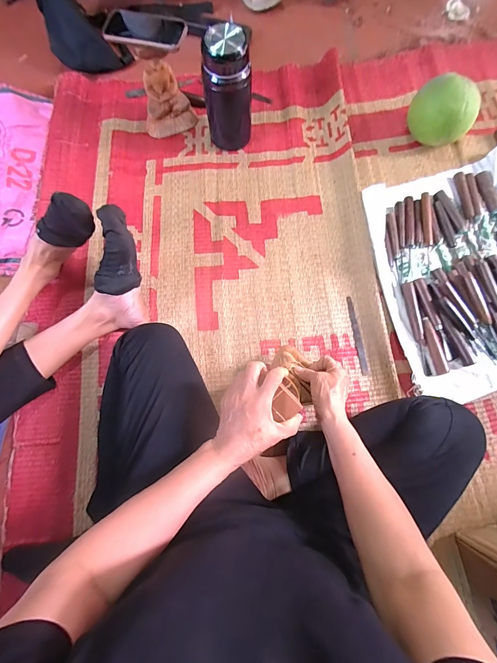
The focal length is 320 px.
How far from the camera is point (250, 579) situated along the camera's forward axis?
0.259 metres

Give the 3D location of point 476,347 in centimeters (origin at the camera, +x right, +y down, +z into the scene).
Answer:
(44.8, 3.1, 62.6)

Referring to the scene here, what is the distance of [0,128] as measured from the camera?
72.7cm

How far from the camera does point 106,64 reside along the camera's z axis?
0.779 m

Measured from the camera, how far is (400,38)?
0.809m

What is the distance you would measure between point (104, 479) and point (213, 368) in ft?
0.847

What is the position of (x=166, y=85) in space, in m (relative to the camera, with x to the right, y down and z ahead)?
(-0.179, -0.539, 0.699)

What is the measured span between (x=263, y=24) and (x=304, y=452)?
1.061 metres

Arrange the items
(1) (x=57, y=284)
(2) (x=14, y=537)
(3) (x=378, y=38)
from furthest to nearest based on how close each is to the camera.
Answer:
(3) (x=378, y=38) > (1) (x=57, y=284) > (2) (x=14, y=537)

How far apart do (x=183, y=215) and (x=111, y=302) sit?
0.857 feet

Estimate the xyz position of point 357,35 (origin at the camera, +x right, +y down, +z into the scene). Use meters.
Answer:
(0.283, -0.769, 0.827)

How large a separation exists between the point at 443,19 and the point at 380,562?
120.5 centimetres

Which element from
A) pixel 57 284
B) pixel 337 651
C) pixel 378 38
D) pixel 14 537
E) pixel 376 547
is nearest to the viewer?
pixel 337 651

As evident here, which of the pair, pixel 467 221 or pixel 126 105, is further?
pixel 126 105

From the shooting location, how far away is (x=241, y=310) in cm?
66.0

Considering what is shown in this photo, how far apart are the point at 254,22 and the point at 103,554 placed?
3.850 feet

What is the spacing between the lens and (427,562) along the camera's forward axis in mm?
315

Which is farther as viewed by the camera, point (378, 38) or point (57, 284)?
point (378, 38)

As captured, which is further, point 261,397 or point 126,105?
point 126,105

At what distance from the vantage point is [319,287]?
66.7 cm

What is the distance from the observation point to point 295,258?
685 millimetres

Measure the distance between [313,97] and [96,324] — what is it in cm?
73.1

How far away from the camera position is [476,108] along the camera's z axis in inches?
25.26
